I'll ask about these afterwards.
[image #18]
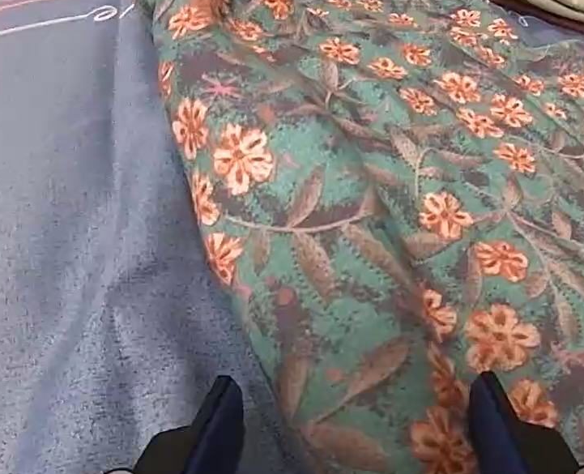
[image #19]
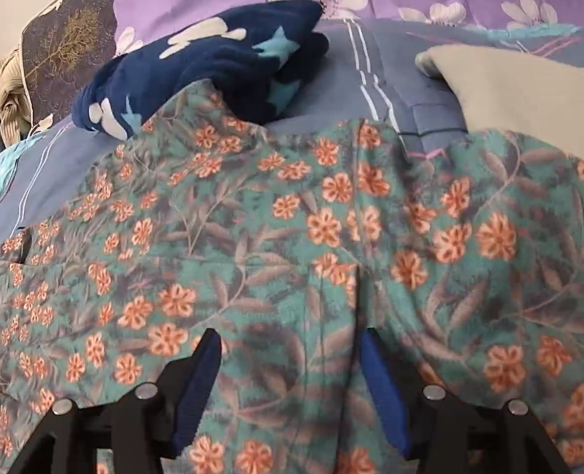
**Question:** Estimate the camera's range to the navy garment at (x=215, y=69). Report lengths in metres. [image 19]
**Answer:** 0.216 m

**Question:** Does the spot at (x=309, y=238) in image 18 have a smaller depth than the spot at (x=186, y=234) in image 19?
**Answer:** Yes

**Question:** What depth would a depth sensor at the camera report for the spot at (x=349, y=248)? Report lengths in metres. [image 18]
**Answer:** 0.128 m

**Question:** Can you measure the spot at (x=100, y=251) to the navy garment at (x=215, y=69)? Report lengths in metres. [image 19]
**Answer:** 0.174 m

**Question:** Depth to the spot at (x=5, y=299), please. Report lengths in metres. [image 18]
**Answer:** 0.129 m

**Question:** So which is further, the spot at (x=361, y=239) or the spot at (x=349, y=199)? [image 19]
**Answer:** The spot at (x=349, y=199)

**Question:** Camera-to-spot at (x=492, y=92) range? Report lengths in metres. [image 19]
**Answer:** 0.123 m

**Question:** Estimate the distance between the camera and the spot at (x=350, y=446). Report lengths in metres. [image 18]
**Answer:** 0.103 m

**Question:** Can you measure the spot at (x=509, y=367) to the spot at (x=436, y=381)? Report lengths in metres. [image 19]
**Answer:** 0.030 m

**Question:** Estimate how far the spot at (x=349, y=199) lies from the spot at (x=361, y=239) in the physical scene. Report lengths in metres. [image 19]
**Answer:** 0.031 m

